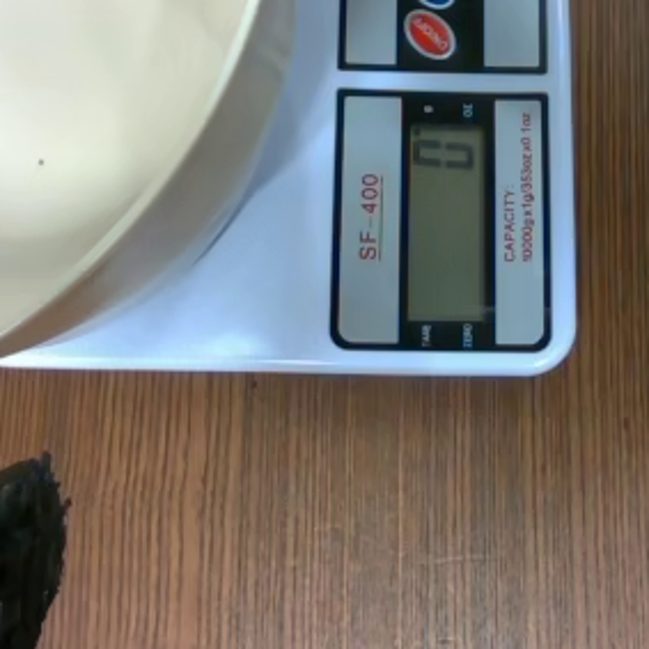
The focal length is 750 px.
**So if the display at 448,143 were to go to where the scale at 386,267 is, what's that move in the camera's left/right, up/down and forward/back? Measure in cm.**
Left: 1.6 centimetres; down: 3.2 centimetres; back: 0.5 centimetres.

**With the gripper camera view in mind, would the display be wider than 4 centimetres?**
No.

